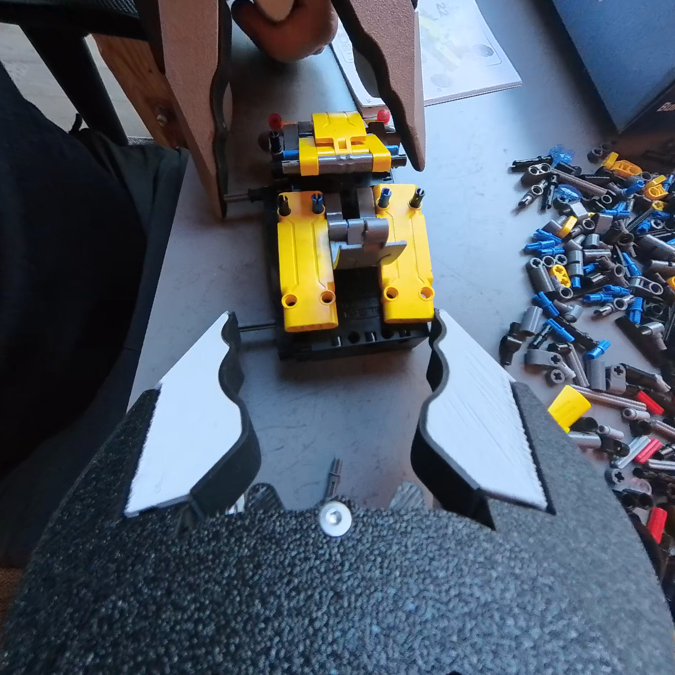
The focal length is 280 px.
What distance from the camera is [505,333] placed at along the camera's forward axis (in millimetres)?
160

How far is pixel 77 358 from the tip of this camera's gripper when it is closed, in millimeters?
206

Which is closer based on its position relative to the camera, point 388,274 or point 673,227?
point 388,274

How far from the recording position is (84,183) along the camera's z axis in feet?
0.711

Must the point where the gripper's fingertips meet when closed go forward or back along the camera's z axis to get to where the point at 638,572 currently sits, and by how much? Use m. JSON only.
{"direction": "back", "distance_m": 0.104}

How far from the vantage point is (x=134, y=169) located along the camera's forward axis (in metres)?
0.287

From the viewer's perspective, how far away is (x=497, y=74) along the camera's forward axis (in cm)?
21.2

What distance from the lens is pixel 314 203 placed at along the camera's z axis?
0.134 m

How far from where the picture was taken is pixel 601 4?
0.618 feet

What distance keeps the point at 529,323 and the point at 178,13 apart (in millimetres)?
219

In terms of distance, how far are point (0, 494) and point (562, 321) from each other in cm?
39.7

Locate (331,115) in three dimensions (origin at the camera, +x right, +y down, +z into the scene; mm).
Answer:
(-3, -108, 138)

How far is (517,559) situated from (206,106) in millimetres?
195

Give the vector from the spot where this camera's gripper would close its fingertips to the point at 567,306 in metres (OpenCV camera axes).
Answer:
(0.130, -0.003, 0.006)

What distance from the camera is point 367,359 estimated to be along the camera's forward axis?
15.4cm

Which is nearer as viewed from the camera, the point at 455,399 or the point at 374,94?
the point at 455,399

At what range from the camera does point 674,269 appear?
163 millimetres

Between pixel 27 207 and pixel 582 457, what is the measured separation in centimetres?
28.8

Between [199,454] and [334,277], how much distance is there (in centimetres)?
9.6

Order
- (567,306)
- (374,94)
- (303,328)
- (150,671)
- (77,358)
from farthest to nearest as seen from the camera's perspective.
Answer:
(77,358), (374,94), (567,306), (303,328), (150,671)

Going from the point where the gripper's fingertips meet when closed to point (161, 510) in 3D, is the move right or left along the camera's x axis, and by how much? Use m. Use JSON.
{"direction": "left", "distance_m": 0.035}

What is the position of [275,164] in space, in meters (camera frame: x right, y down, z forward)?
(-0.032, -0.090, 0.148)

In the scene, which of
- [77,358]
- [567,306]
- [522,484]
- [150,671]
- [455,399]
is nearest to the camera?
[150,671]

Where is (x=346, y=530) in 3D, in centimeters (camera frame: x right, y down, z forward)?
(0.2, 3.5, 5.1)

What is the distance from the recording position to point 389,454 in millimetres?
141

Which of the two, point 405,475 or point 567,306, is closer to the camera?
point 405,475

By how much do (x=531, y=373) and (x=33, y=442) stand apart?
0.343 m
